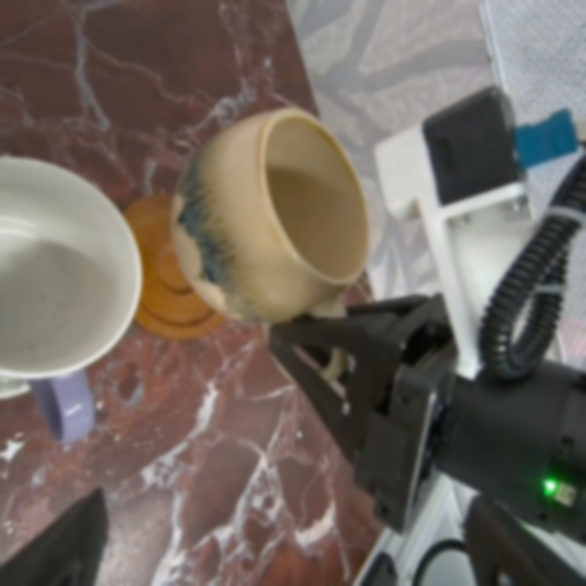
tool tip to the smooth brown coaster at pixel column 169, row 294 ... 222 millimeters
